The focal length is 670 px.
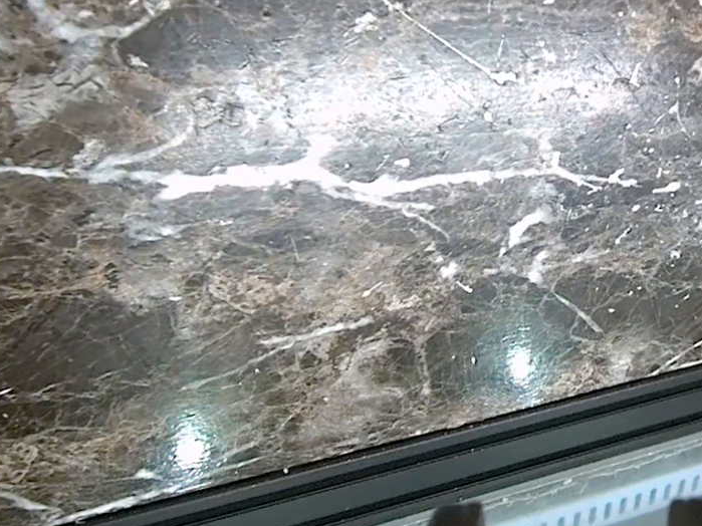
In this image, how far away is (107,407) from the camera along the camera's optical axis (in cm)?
34.3

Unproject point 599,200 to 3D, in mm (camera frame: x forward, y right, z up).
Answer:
(296, 113, 25)

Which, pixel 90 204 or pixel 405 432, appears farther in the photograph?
pixel 405 432

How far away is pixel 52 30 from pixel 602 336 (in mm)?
270

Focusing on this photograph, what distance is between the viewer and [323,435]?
1.220 feet

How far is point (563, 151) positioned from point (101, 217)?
0.575 feet

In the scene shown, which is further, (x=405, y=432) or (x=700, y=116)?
(x=405, y=432)

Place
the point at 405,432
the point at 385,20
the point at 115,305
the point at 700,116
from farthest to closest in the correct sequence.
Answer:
the point at 405,432 → the point at 115,305 → the point at 700,116 → the point at 385,20

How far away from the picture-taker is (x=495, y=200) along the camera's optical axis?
29.2cm

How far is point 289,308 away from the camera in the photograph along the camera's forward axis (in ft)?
1.05

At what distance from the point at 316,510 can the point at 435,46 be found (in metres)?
0.25

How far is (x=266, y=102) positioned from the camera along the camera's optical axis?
260mm

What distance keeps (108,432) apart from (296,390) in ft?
0.25

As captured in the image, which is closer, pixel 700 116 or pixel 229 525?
pixel 700 116

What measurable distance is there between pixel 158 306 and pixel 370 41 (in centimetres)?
13.5

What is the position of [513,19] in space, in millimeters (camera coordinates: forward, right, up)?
(242, 59, 85)

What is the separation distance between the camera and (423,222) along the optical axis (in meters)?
0.30

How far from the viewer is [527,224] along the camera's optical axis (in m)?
0.30

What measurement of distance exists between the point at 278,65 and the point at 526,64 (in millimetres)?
91

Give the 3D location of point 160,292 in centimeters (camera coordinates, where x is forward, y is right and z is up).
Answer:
(30.9, -6.9, -0.8)

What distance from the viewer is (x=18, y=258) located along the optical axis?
29.4cm

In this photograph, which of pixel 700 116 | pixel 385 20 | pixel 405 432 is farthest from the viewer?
pixel 405 432

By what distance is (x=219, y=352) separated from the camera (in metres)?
0.33
